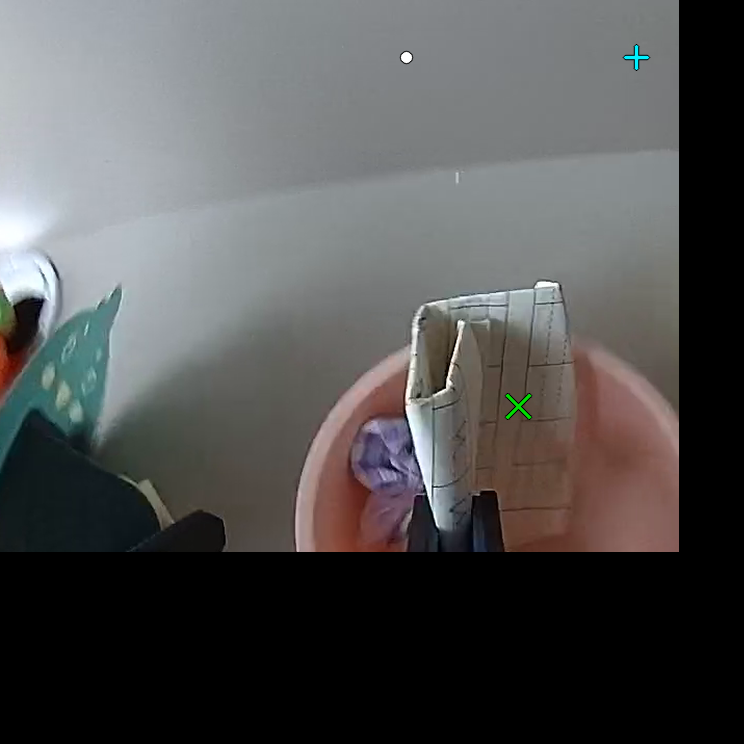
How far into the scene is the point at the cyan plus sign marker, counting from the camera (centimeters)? From where the picture was taken, the point at the cyan plus sign marker is about 19.1 centimeters away.
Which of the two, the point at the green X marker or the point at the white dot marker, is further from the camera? When the point at the green X marker and the point at the white dot marker are compared by camera distance, the farther is the point at the white dot marker.
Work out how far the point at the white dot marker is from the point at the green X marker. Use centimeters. Taking depth into account, the point at the white dot marker and the point at the green X marker are 12.3 centimeters apart.
